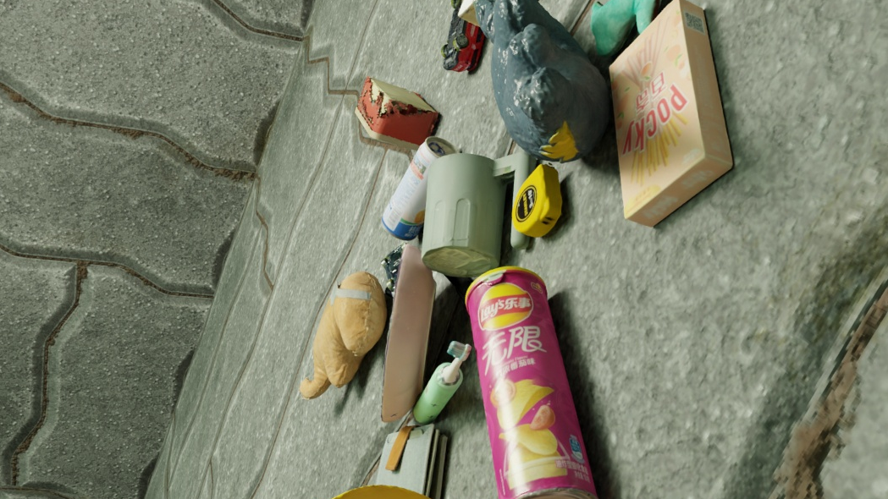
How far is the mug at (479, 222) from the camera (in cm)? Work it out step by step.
Edge pixels: (474, 154), (474, 278)
Physical size across the line of sight ≈ 12.5 cm
Size in pixels = 278 − 154 = 124 px
Focal length ≈ 780 px
Depth = focal length × physical size ÷ size in pixels = 780 × 12.5 ÷ 124 = 78.6 cm
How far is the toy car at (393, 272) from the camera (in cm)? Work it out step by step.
Edge pixels: (401, 244), (390, 295)
Physical size across the line of sight ≈ 6.6 cm
Size in pixels = √((401 − 390)² + (295 − 244)²) = 52 px
Depth = focal length × physical size ÷ size in pixels = 780 × 6.6 ÷ 52 = 99.0 cm
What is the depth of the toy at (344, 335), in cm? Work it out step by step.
Edge pixels: (361, 271), (320, 395)
Physical size across the line of sight ≈ 18.3 cm
Size in pixels = √((361 − 320)² + (395 − 271)²) = 131 px
Depth = focal length × physical size ÷ size in pixels = 780 × 18.3 ÷ 131 = 109.0 cm
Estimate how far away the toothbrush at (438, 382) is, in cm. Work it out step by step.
Edge pixels: (467, 343), (420, 424)
Physical size across the line of sight ≈ 8.7 cm
Size in pixels = √((467 − 420)² + (424 − 343)²) = 94 px
Depth = focal length × physical size ÷ size in pixels = 780 × 8.7 ÷ 94 = 72.2 cm
